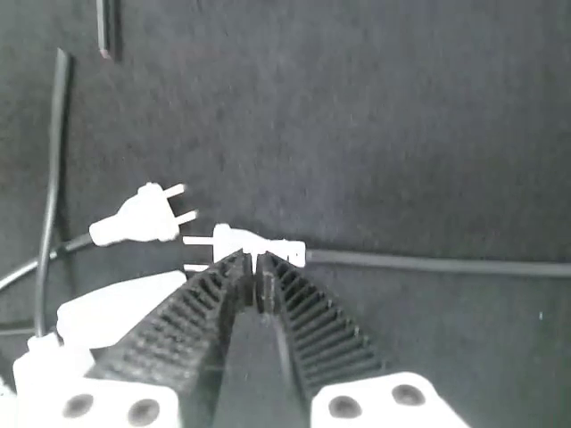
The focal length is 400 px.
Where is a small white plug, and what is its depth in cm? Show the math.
Position in the image: (145, 218)
Endpoints: (141, 187), (145, 241)
Size in the image = √((145 − 141)² + (241 − 187)²) = 54 px
Physical size ≈ 2.5 cm
Depth = focal length × physical size ÷ size in the image = 400 × 2.5 ÷ 54 = 18.5 cm
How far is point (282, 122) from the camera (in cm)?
17.4
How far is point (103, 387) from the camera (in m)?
0.077
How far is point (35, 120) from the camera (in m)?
0.188
